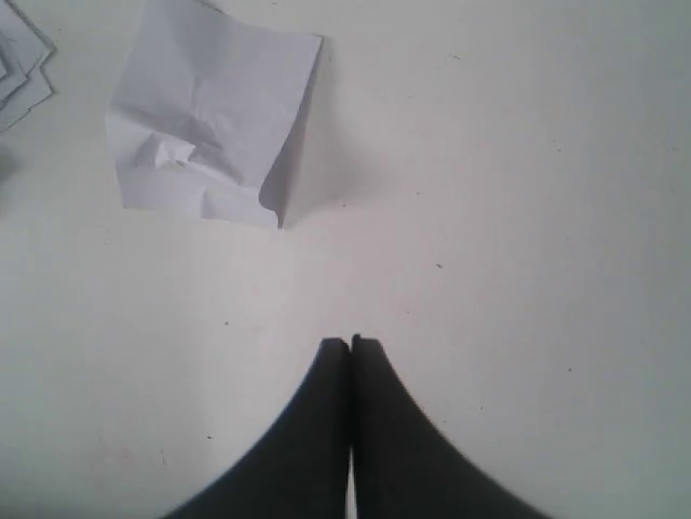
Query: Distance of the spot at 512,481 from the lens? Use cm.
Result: 33.3 centimeters
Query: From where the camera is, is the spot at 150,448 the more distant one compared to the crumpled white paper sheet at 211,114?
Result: Yes
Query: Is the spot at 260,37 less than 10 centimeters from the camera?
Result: No
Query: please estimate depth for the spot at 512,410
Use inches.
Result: 12.9 inches
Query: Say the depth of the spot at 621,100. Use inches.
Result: 11.7 inches
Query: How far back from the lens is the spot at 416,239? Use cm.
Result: 32.3 centimeters
